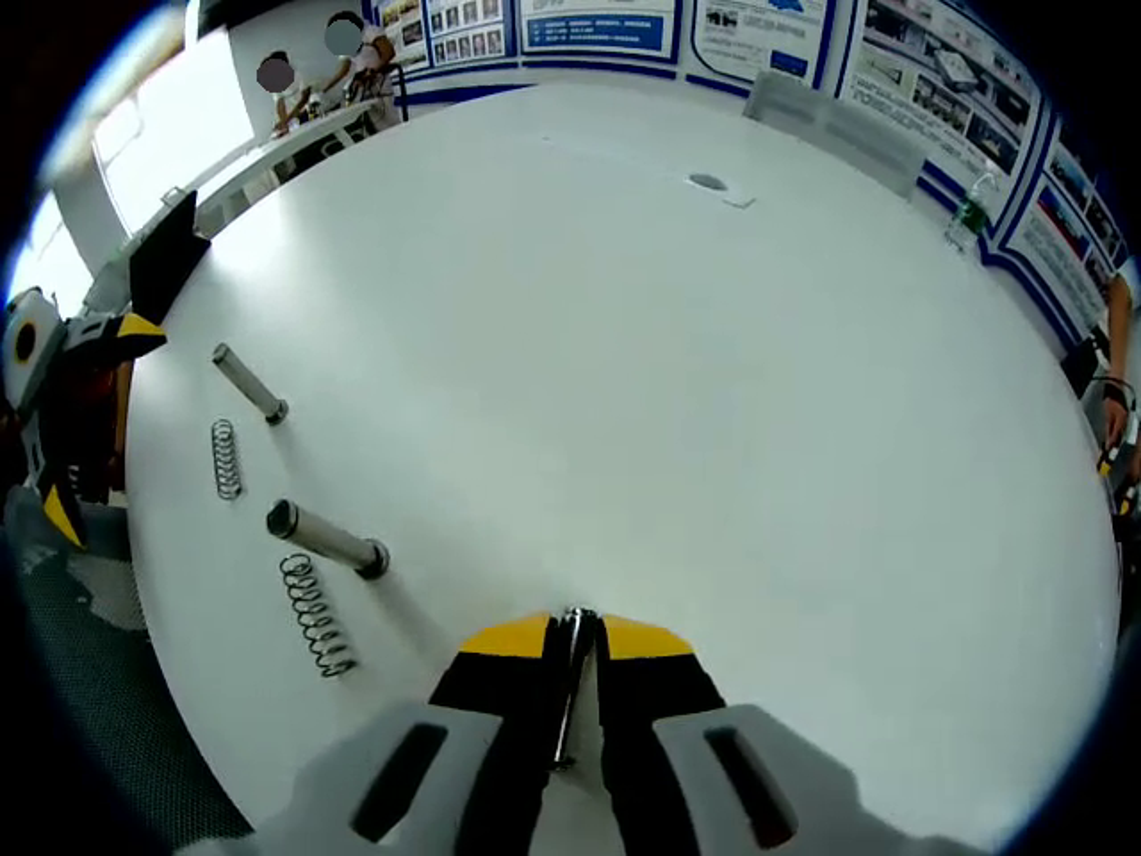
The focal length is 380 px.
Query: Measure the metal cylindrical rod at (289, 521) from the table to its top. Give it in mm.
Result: 58
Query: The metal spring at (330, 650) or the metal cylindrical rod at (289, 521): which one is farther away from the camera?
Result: metal spring
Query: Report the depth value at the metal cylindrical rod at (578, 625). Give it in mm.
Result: 113
